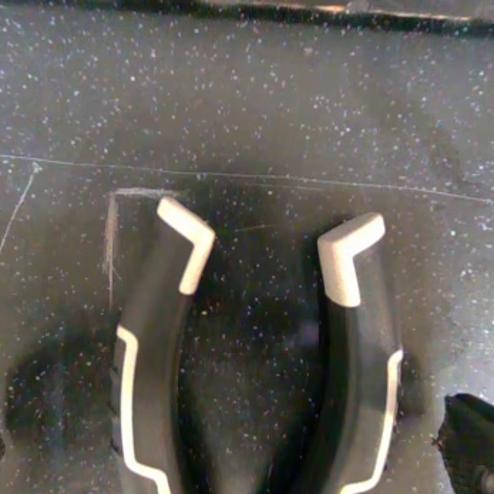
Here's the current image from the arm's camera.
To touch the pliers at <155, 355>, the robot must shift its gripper one centimetre left, two centimetres up and zero centimetres back.
